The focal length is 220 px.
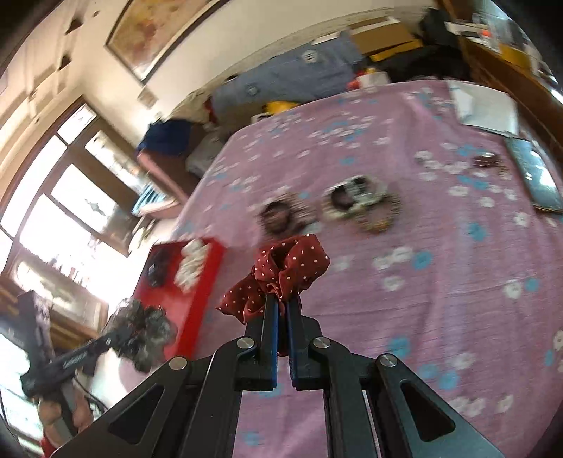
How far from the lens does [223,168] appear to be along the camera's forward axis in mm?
583

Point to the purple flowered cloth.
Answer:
(439, 299)

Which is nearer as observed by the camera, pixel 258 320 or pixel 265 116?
pixel 258 320

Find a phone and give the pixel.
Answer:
(535, 175)

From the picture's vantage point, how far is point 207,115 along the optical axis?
1.773 meters

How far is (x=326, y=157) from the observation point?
0.379m

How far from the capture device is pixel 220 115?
170.8cm

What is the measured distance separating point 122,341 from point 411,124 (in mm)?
567

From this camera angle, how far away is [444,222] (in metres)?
0.203

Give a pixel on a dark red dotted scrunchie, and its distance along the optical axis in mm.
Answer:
(288, 267), 109 mm

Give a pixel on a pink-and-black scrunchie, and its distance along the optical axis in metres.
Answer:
(282,215), 0.302 metres

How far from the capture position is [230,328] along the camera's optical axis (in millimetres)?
286

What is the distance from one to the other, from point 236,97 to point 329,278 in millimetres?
1861

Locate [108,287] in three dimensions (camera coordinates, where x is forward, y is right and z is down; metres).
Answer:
(2.779, -2.868, 0.746)

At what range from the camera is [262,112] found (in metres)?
1.453

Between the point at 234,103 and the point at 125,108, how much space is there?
2134 millimetres

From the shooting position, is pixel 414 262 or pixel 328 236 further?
pixel 328 236

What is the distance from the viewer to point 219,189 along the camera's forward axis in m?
0.528

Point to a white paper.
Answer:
(485, 109)

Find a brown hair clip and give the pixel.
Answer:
[488, 162]

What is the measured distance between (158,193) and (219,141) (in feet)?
3.577

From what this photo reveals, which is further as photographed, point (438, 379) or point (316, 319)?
point (316, 319)

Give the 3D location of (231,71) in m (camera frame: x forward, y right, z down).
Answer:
(1.522, -0.437, -1.603)
